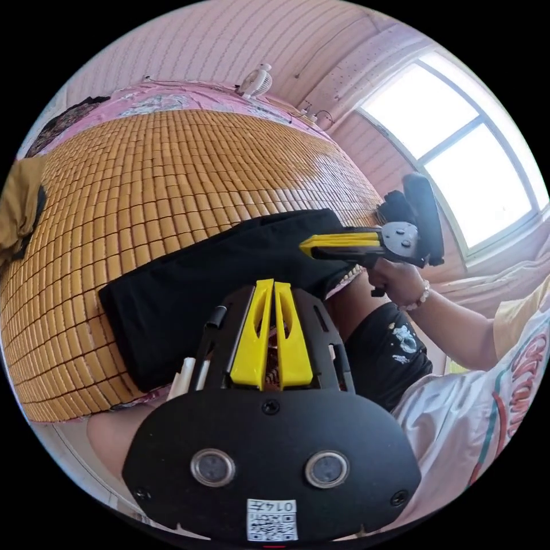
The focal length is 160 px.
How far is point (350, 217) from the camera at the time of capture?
491mm

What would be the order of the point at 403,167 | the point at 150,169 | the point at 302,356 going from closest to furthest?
the point at 302,356 → the point at 150,169 → the point at 403,167

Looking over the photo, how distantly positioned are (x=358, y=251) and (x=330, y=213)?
283 mm

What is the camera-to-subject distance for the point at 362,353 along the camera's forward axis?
279 mm

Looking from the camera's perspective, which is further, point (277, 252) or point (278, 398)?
point (277, 252)

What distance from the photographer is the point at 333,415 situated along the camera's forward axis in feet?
0.138

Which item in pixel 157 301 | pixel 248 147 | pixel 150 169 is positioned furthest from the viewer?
pixel 248 147

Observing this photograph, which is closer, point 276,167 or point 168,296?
point 168,296

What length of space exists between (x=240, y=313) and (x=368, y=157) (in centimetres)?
179.7

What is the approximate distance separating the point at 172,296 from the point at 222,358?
6.17 inches

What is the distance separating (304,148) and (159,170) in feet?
1.994

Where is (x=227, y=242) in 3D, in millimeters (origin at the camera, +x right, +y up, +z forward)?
(-75, 59, 238)

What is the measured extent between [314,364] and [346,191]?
70.1 centimetres

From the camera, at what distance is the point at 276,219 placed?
30.6 cm

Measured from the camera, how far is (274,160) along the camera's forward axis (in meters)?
0.410

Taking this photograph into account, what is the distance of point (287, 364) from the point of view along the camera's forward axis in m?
0.066

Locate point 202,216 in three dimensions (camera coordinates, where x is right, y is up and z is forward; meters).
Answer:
(-0.126, 0.109, 0.246)

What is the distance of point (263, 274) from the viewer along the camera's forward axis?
0.248 m

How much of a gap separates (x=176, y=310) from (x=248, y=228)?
0.172 meters

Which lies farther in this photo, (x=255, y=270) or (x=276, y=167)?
(x=276, y=167)

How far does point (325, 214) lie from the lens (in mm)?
388

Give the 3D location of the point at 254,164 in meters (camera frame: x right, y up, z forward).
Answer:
(-0.059, 0.307, 0.362)

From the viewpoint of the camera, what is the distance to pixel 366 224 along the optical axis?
542 millimetres
